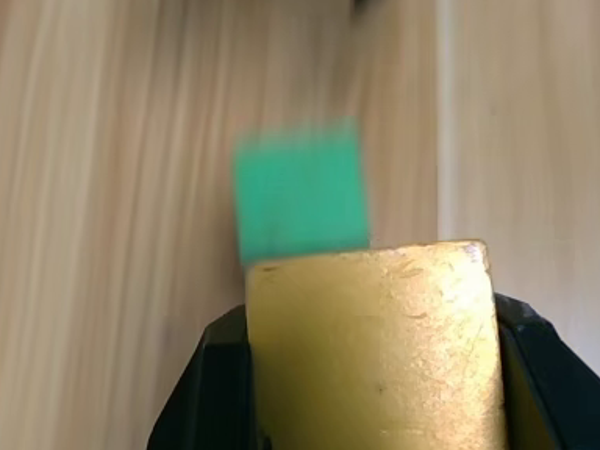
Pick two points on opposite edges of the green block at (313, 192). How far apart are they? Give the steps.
Actual size ≈ 4.1 cm
Opposite edges: (236, 204), (365, 184)
Size in the image = √((365 - 236)² + (204 - 184)²) = 131 px
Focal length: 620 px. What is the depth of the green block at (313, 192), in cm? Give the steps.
Depth = focal length · actual size / size in the image = 620 · 4.1 / 131 = 19.4 cm
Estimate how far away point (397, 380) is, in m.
0.10
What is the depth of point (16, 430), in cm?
26.4
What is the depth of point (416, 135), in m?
0.28
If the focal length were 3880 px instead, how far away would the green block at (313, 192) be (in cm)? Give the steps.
Depth = focal length · actual size / size in the image = 3880 · 4.1 / 131 = 121.4 cm
